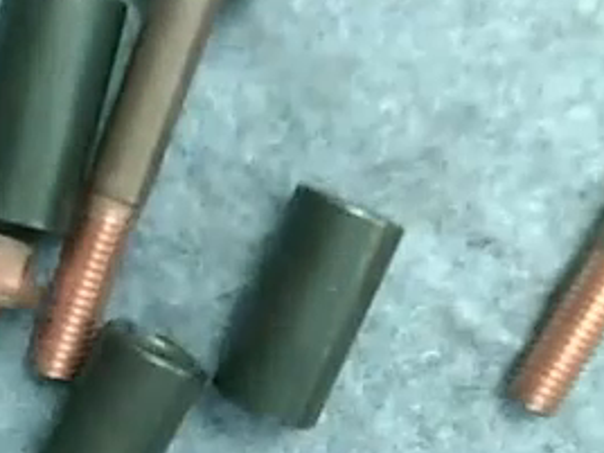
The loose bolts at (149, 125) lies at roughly 148mm from the camera.
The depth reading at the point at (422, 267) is 166mm.
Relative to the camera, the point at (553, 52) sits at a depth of 166mm.
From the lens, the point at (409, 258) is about 166mm away.
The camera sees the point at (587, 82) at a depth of 167mm.
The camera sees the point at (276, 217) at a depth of 162mm.
